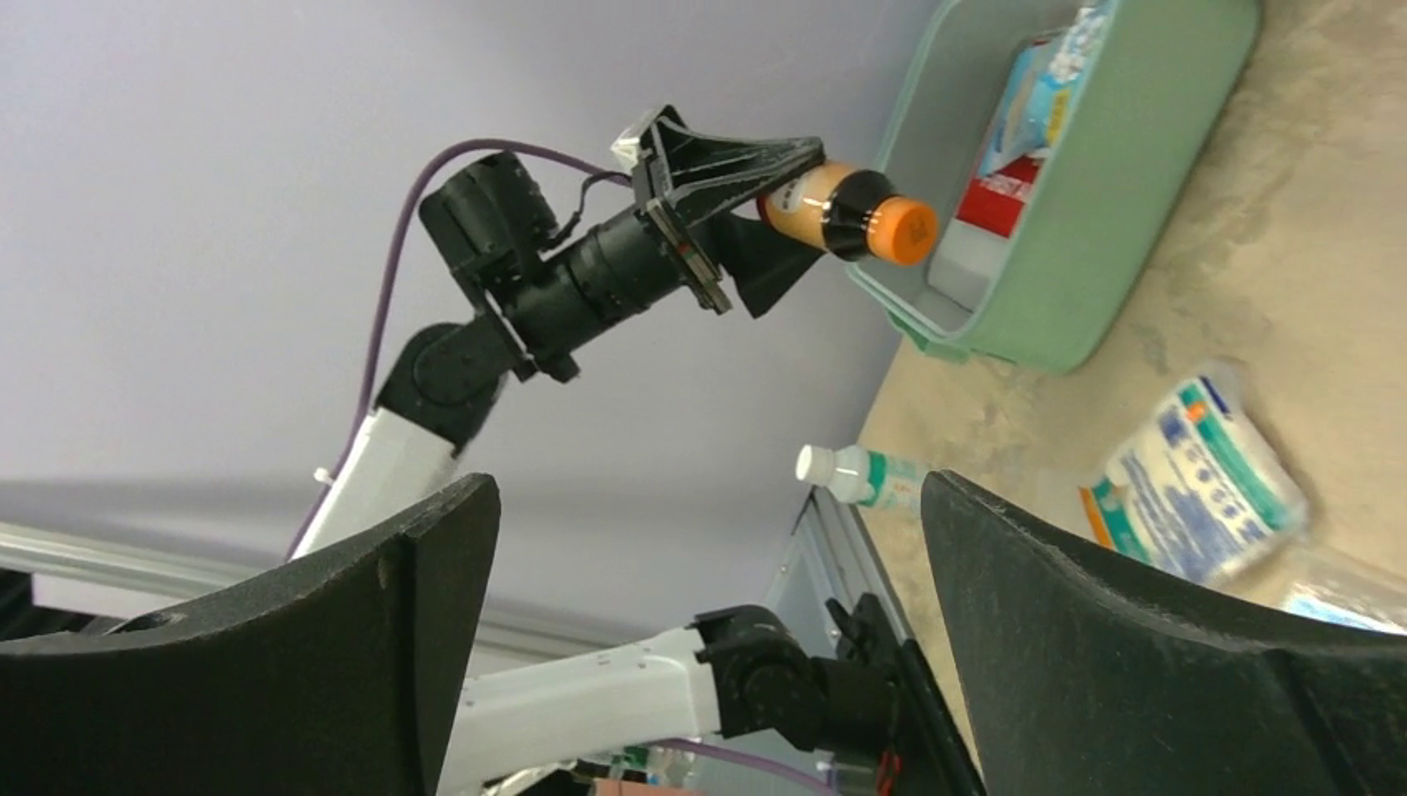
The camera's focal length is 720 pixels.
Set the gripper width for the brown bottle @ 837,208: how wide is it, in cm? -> About 4.2 cm
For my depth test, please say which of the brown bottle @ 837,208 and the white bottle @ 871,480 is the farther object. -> The white bottle
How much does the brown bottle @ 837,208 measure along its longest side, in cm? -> About 7.9 cm
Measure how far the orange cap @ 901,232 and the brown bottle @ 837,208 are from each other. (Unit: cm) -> About 3.4 cm
